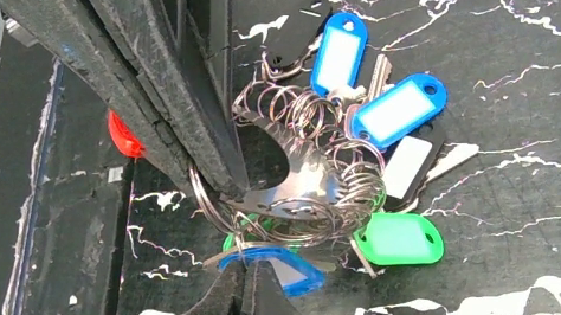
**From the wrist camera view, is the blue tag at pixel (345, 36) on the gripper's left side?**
No

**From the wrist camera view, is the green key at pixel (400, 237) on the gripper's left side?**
No

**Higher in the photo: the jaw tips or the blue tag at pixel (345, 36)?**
In the photo, the blue tag at pixel (345, 36) appears higher than the jaw tips.

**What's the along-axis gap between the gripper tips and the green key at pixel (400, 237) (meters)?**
0.040 m ahead.

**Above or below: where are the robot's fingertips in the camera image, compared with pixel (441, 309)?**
In the camera image, the robot's fingertips are above pixel (441, 309).

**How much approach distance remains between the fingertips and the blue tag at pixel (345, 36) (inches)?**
5.4 in or so.

